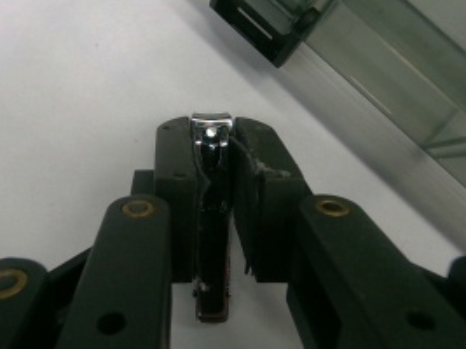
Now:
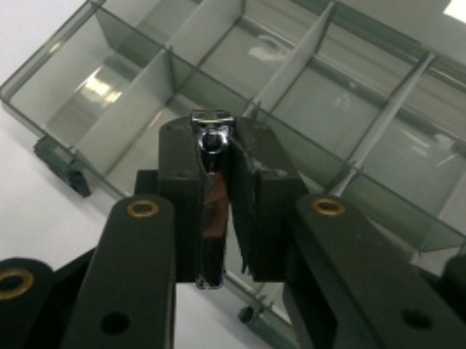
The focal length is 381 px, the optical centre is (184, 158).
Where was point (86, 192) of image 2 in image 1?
[285, 57]
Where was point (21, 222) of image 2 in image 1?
[150, 99]
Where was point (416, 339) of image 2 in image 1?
on the gripper
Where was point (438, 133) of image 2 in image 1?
out of view
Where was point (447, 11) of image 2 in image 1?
out of view
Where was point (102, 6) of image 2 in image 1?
out of view
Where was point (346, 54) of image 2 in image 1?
out of view
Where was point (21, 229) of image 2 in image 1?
[150, 111]
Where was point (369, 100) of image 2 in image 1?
out of view
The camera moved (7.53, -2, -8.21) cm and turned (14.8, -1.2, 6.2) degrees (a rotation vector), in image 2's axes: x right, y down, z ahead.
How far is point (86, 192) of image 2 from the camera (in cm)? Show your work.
In image 1: (285, 57)
Lens distortion: small
Without the rotation = (285, 57) rotated by (-14.8, 1.2, -6.2) degrees = (284, 147)
Shift in x = 284 - 86 = 198 px
Pixels from centre = 284 - 184 = 100 px
Depth = (focal length × move right - pixels from centre × move ahead) / shift = (381 × 7.53 - 100 × (-8.21)) / 198 = (2868.93 - (-821)) / 198 = 3689.93 / 198 = 18.6 cm
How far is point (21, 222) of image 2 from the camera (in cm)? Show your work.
In image 1: (150, 99)
Lens distortion: small
Without the rotation = (150, 99) rotated by (-14.8, 1.2, -6.2) degrees = (157, 201)
Shift in x = 157 - 21 = 136 px
Pixels from centre = 157 - 184 = -27 px
Depth = (focal length × move right - pixels from centre × move ahead) / shift = (381 × 7.53 - (-27) × (-8.21)) / 136 = (2868.93 - 221.67) / 136 = 2647.26 / 136 = 19.5 cm
